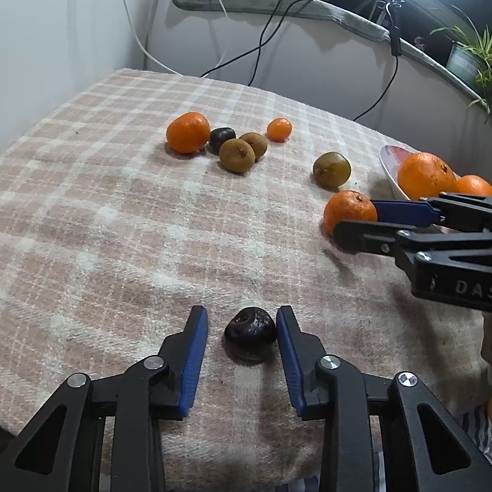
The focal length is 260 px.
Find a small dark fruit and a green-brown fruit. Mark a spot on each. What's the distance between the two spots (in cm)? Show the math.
Small dark fruit: pixel (250, 331), depth ≈ 11.1 cm
Green-brown fruit: pixel (236, 155), depth ≈ 19.6 cm
Gap across the image ≈ 10.9 cm
Depth gap = 19.6 - 11.1 = 8.5 cm
Straight-line distance = √(gap across the image² + depth gap²) = √(10.9² + 8.5²) = 13.8 cm
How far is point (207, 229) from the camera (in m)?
0.16
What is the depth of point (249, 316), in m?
0.12
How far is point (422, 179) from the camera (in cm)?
20.0
